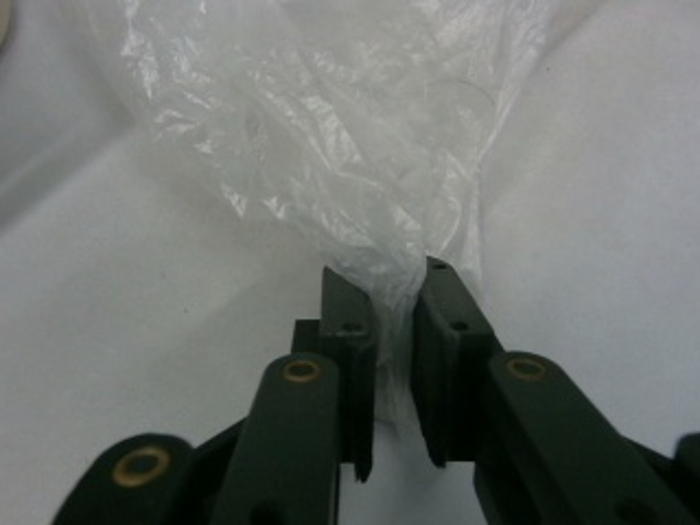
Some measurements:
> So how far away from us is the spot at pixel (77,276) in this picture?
11.1 cm.
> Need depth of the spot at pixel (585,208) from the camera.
12.2 cm.
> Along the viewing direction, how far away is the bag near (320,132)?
10.1 cm.
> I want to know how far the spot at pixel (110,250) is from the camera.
11.3 cm.
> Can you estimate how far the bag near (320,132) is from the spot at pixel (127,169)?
5.3 cm.
